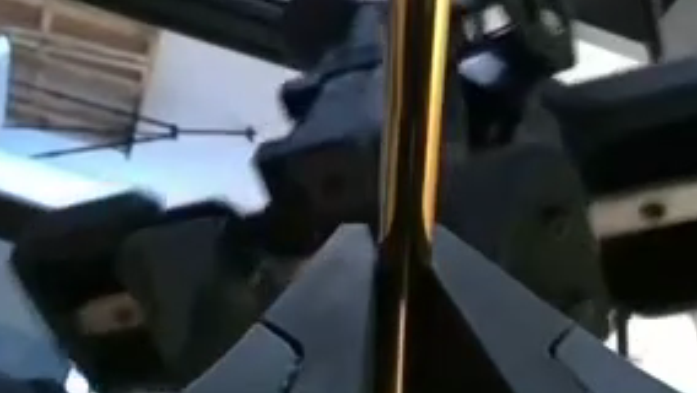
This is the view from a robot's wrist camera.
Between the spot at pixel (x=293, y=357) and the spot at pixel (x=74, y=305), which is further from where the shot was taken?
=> The spot at pixel (x=74, y=305)
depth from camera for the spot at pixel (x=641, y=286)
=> Approximately 22 cm
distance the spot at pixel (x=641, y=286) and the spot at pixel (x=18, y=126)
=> Approximately 423 cm
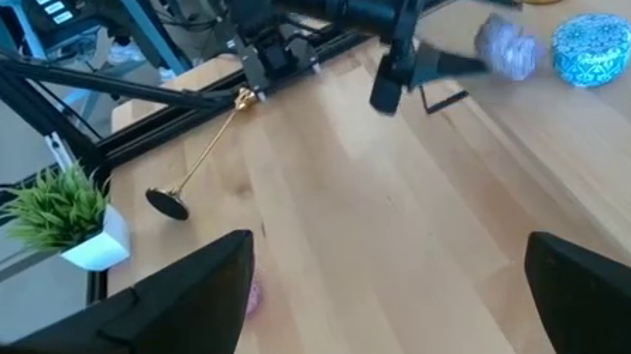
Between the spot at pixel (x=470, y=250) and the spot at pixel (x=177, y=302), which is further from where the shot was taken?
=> The spot at pixel (x=470, y=250)
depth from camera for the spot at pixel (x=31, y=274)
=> Approximately 207 cm
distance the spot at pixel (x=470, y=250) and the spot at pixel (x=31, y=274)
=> Approximately 213 cm
